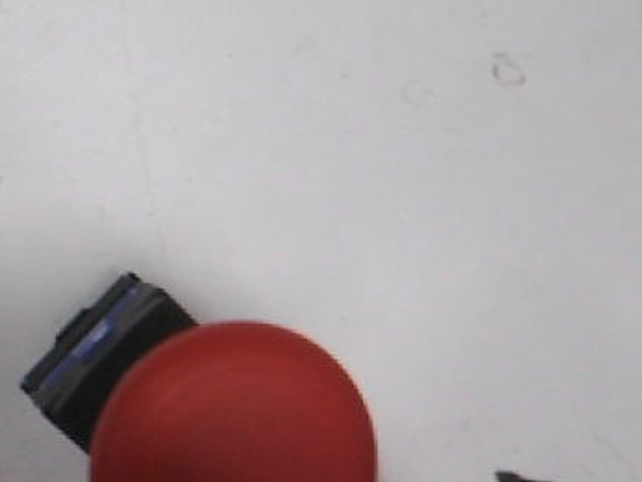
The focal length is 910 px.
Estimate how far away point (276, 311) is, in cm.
19.7
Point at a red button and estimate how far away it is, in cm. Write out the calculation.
Location: (235, 447)
Opposite edges: (92, 470), (374, 470)
Size in pixels = 374 − 92 = 282 px
Actual size ≈ 3.8 cm
Distance from the camera = focal length × actual size / size in pixels = 910 × 3.8 / 282 = 12.3 cm
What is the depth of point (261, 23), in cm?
19.1
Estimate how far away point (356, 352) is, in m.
0.204
